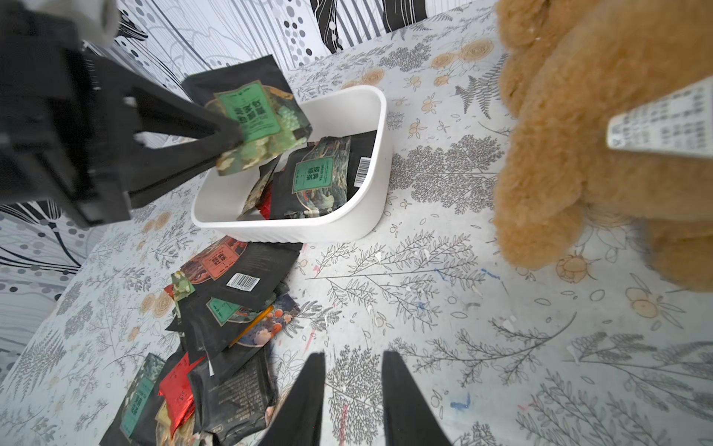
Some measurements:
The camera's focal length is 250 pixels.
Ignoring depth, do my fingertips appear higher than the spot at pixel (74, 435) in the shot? Yes.
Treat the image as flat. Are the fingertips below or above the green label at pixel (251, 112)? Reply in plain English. In the image, the fingertips are below the green label at pixel (251, 112).
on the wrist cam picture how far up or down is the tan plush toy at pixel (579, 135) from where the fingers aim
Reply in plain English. A correction of 7.1 centimeters up.
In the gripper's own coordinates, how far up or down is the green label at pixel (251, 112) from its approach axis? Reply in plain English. Target offset 7.2 centimeters up.
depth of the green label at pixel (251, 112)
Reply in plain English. Its depth is about 20.5 centimeters.
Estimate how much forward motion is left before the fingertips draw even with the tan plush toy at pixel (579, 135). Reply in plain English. The tan plush toy at pixel (579, 135): 5.3 centimeters.
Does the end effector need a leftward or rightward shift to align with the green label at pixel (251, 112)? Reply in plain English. Going by the photo, left.
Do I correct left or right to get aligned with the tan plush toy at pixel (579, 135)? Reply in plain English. The tan plush toy at pixel (579, 135)? right.
